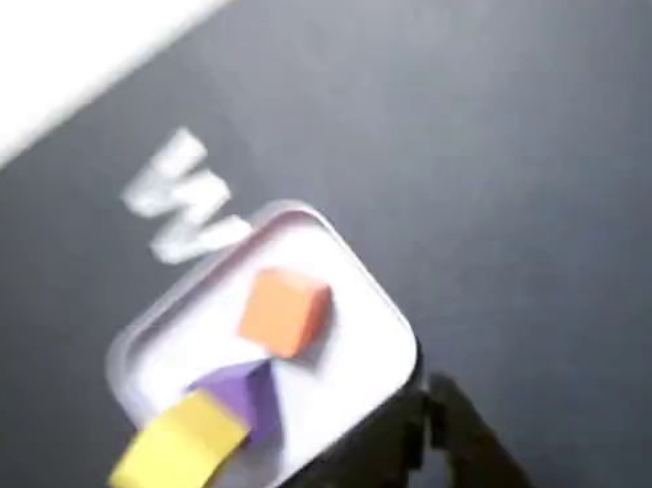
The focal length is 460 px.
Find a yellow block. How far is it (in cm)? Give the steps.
Pixel: (168, 466)
Endpoints: (143, 428), (209, 479)
Size in the image = √((209 - 143)² + (479 - 428)²) = 83 px
True size ≈ 2.9 cm
Depth = focal length × true size / size in the image = 460 × 2.9 / 83 = 16.1 cm
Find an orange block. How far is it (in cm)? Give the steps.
Pixel: (285, 314)
Endpoints: (249, 301), (320, 325)
Size in the image = √((320 - 249)² + (325 - 301)²) = 75 px
True size ≈ 3.2 cm
Depth = focal length × true size / size in the image = 460 × 3.2 / 75 = 19.6 cm
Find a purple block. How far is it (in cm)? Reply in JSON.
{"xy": [241, 386], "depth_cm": 18.3}
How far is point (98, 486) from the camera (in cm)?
21.2
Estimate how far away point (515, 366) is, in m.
0.19
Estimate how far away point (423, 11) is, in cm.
20.7
